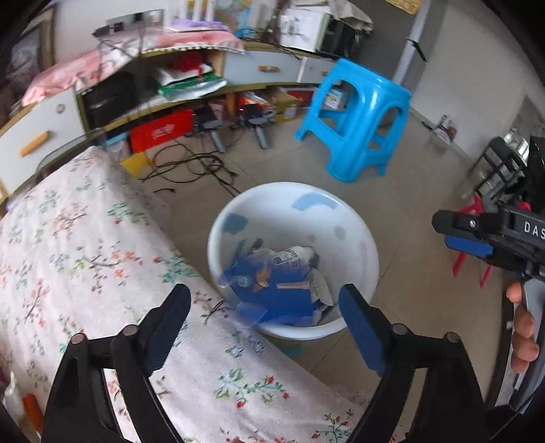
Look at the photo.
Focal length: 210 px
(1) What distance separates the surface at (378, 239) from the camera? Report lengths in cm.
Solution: That's 71.2 cm.
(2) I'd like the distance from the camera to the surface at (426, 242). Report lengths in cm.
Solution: Estimated at 76.9 cm.
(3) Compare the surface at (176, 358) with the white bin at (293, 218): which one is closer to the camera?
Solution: The surface at (176, 358).
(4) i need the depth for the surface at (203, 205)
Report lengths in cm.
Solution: 63.7 cm from the camera.
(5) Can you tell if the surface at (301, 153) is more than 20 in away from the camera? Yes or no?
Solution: Yes.
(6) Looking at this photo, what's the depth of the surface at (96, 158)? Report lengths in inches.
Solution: Around 9.2 in.
